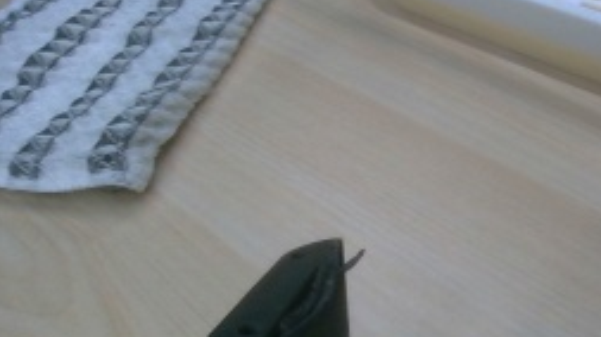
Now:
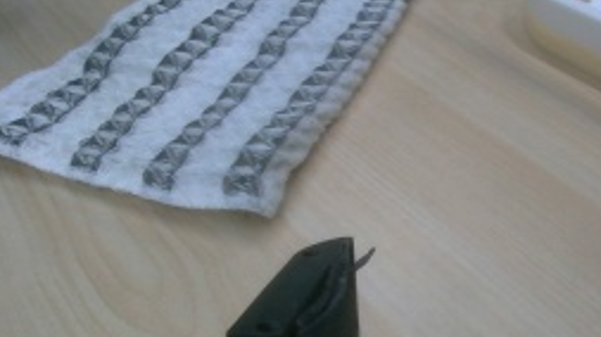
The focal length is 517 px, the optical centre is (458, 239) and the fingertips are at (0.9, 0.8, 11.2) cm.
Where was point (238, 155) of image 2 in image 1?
[100, 136]
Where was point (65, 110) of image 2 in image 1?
out of view
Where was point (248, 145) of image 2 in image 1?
[110, 126]
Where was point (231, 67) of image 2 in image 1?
[99, 61]
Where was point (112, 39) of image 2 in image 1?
out of view
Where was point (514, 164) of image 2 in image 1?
[377, 116]
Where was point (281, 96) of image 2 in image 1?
[147, 79]
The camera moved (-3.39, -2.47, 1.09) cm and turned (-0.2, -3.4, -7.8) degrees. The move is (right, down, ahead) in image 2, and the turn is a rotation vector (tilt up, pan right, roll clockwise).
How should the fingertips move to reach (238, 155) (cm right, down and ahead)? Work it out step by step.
Match in image 1: (100, 136)
Lens distortion: small
With the camera's turn undone = (100, 136) rotated by (0.2, 3.4, 7.8) degrees = (160, 94)
Disparity in x = 160 - 238 = -78 px
Pixels from centre = 160 - 458 = -298 px
Depth = (focal length * move right - pixels from centre * move ahead) / disparity = (517 * (-3.39) - (-298) * 1.09) / (-78) = (-1752.63 - (-324.82)) / (-78) = -1427.81 / (-78) = 18.3 cm
Right of the camera = (x - centre x) * depth / focal length = (238 - 458) * 18.3 / 517 = -7.8 cm
Down from the camera = (y - centre y) * depth / focal length = (155 - 239) * 18.3 / 517 = -3.0 cm
Offset = (right, down, depth) - fingertips = (-7.8, -3.0, 18.3) - (0.9, 0.8, 11.2) = (-8.7, -3.8, 7.1) cm
If I closed now, would that point be between the fingertips? no
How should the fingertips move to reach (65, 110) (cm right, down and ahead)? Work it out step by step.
Match in image 1: out of view, so can't triangulate
Depth: about 21.1 cm
Right of the camera: about -16.2 cm
Down from the camera: about -5.3 cm
Offset = (right, down, depth) - fingertips = (-16.2, -5.3, 21.1) - (0.9, 0.8, 11.2) = (-17.1, -6.1, 9.9) cm
If I closed now, would that point be between the fingertips? no
